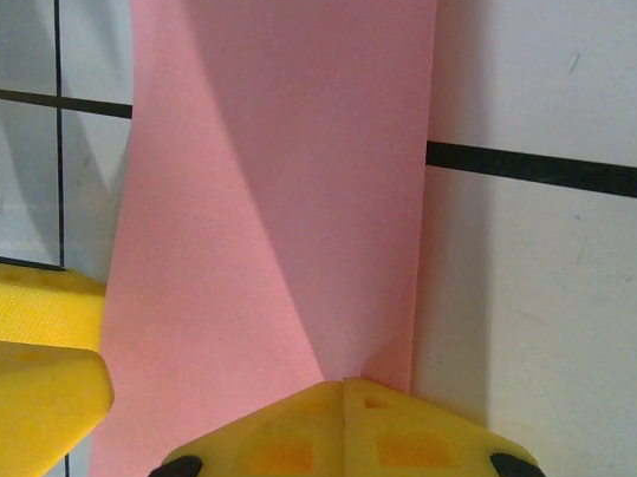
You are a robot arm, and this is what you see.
point x=553, y=70/the paper at x=273, y=158 closer to camera	point x=553, y=70
distant one of point x=537, y=407, point x=239, y=83	point x=239, y=83
farther from lens, point x=411, y=286 or point x=216, y=240	point x=216, y=240
Euclidean point x=408, y=243–the paper at x=273, y=158	3.6 centimetres
dist point x=216, y=240 to point x=411, y=286	5.3 centimetres
